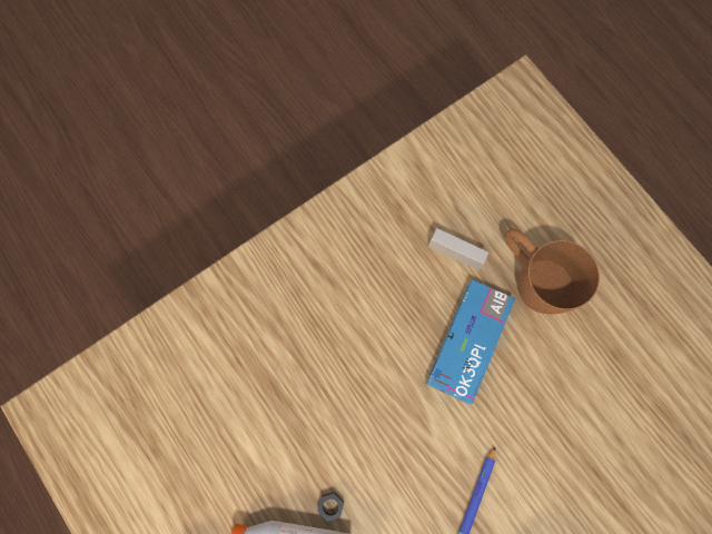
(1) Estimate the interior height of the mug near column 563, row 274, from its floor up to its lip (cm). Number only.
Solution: 6.4
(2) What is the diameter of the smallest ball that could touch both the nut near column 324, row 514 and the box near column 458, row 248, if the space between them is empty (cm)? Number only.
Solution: 29.9
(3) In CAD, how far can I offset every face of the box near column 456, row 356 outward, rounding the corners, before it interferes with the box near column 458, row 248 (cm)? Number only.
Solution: 1.9
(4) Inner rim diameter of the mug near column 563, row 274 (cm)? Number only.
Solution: 7.4
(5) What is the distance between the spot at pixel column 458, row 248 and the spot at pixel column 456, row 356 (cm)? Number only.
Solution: 12.3
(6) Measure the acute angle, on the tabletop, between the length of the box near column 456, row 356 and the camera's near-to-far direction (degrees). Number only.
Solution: 26
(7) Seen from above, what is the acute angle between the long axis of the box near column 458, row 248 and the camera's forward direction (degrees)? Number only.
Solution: 63
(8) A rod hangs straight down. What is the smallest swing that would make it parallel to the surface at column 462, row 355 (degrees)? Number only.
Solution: 90
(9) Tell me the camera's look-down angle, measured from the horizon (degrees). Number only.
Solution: 77
